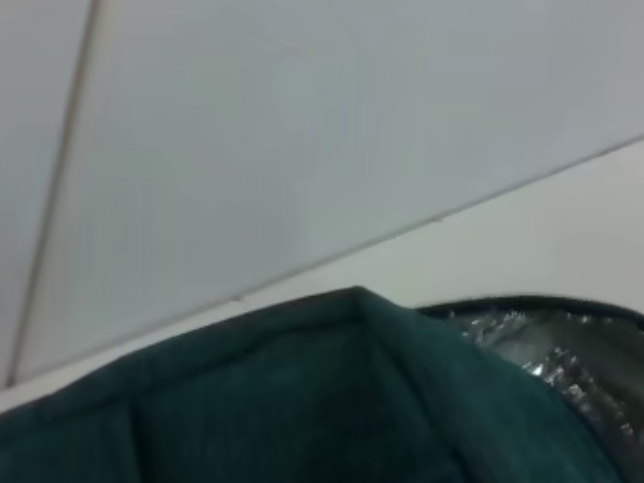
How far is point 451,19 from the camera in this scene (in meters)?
0.457

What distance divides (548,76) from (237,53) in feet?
0.729

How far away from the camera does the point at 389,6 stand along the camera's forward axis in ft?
1.376

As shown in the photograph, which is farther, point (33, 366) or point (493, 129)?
point (493, 129)

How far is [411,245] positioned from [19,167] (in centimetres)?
26.7

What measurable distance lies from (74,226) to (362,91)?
128mm

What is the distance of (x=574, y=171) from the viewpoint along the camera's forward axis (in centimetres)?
66.9

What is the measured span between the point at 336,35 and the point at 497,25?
3.97 inches

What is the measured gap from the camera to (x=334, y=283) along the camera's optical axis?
54.4 centimetres

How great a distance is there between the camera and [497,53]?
50.4 cm

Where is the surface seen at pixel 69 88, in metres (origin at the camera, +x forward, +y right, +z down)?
(0.340, -0.074, -0.045)

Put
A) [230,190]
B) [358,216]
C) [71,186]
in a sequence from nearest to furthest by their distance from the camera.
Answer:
[71,186] < [230,190] < [358,216]

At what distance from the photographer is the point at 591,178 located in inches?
26.44

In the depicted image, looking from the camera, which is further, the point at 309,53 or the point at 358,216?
the point at 358,216

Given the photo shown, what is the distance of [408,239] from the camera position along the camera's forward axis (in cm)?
58.2

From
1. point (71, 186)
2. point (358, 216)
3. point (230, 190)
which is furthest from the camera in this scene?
point (358, 216)

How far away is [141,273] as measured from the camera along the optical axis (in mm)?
449

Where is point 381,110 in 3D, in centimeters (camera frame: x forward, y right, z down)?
(47.5, 2.4, -5.4)

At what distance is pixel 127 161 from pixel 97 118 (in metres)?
0.030

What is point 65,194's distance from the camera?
37.8 centimetres

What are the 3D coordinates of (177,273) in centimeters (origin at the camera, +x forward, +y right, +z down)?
(46.7, -5.9, 1.3)

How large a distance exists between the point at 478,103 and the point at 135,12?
232 mm

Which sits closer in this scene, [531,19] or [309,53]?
[309,53]
